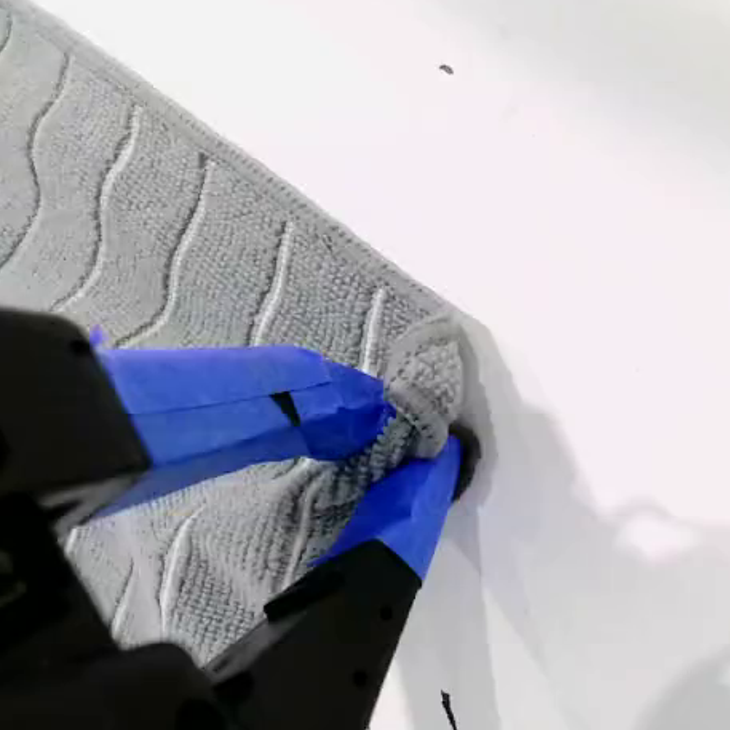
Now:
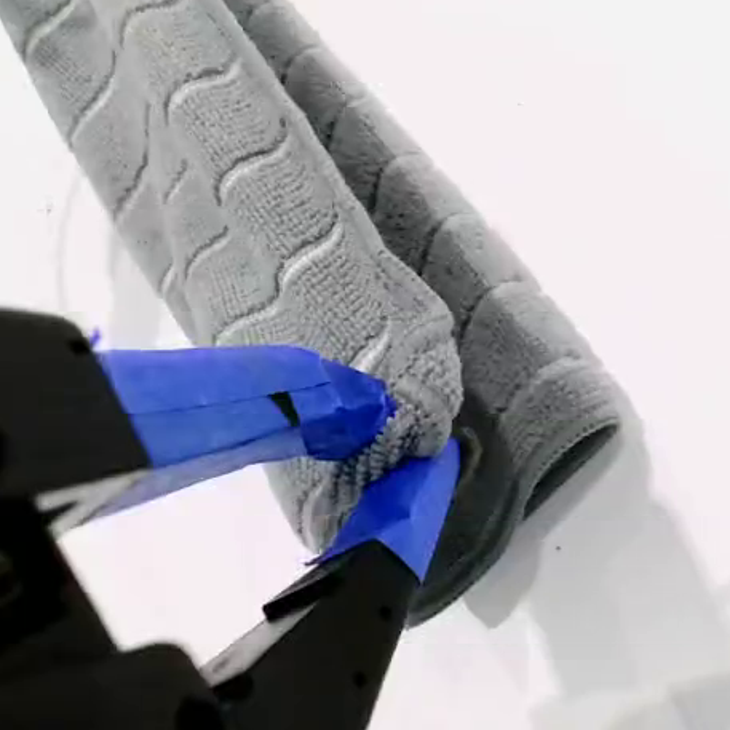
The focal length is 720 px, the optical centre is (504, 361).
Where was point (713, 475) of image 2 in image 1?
out of view
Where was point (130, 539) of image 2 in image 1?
out of view
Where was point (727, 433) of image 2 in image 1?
out of view
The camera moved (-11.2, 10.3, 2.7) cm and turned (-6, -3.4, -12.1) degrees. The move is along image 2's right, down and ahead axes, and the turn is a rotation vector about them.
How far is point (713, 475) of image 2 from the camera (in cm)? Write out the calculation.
In image 1: out of view, so can't triangulate
Estimated depth ≈ 16.1 cm
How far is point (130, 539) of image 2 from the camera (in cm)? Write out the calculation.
In image 1: out of view, so can't triangulate
Estimated depth ≈ 28.7 cm
